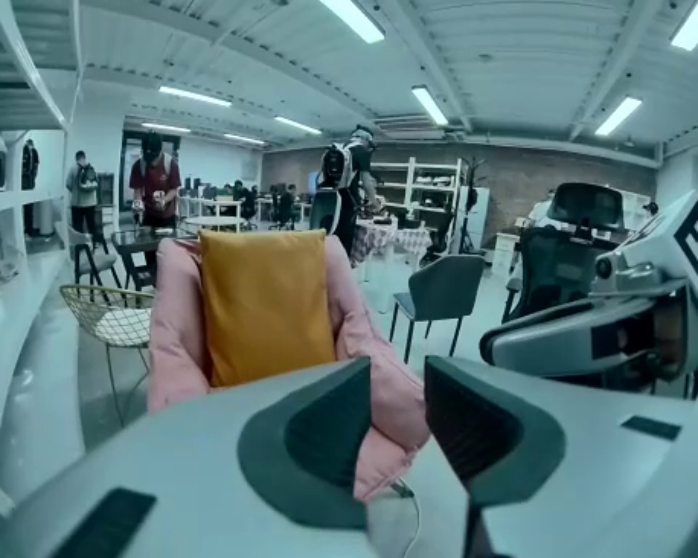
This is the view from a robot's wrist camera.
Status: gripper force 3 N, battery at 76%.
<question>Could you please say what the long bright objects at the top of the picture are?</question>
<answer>Ceiling lights</answer>
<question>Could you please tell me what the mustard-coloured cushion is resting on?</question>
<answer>A pink padded chair</answer>
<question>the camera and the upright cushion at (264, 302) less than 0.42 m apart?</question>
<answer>nope</answer>
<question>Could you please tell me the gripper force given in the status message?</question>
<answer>The gripper force is 3 N.</answer>
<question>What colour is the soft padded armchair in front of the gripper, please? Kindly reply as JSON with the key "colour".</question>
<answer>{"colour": "pink"}</answer>
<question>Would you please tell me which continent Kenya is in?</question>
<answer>Kenya is in Africa.</answer>
